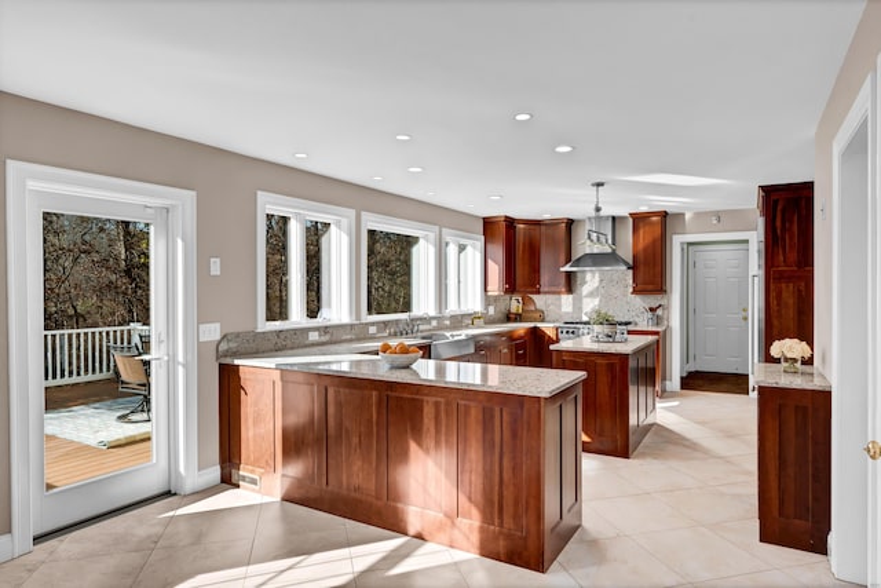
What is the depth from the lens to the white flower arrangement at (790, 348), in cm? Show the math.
Edge pixels: (769, 347), (812, 350)
True size across the line of sight ≈ 24.2 cm
Apparent size = √((812 - 769)² + (350 - 347)²) = 43 px
Focal length ≈ 540 px
Distance from the camera = focal length · true size / apparent size = 540 · 24.2 / 43 = 303.9 cm
